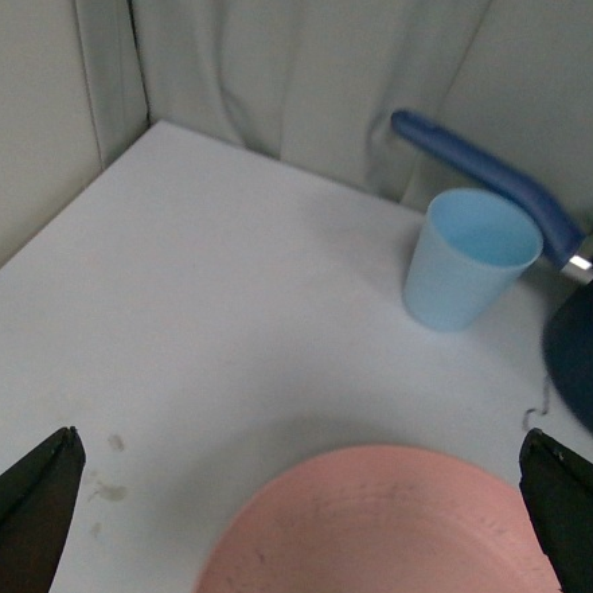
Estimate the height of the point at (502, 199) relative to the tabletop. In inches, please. Its height is 3.3 inches.
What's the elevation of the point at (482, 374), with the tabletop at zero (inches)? It's 0.0 inches up.
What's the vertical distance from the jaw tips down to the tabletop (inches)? I'd estimate 8.6 inches.
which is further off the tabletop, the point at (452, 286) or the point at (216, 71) It's the point at (216, 71).
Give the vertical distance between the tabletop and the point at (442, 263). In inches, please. Its height is 2.8 inches.
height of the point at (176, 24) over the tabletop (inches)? Its height is 4.5 inches.
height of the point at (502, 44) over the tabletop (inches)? Its height is 6.6 inches.
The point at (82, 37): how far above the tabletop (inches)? It's 4.6 inches up.
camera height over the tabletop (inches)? It's 12.2 inches up.
